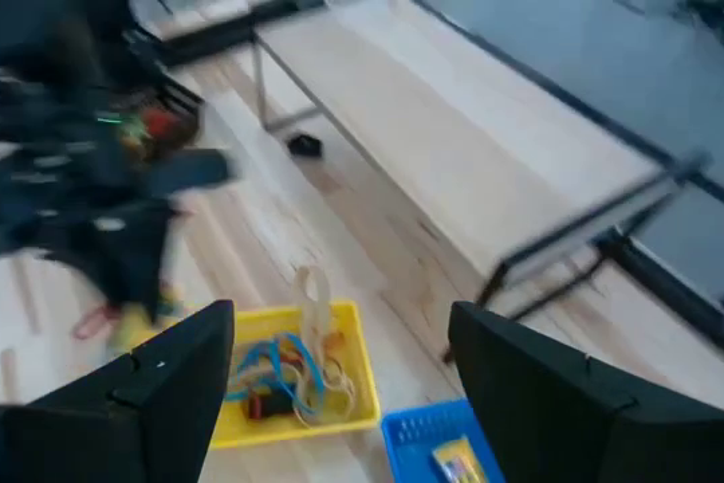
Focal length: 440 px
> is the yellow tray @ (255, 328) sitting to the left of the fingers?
yes
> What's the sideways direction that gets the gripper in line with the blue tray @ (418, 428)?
right
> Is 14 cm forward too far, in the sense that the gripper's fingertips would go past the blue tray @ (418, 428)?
no
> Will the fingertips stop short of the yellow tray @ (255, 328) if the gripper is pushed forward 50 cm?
no
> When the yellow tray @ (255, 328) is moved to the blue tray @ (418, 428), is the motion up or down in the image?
down
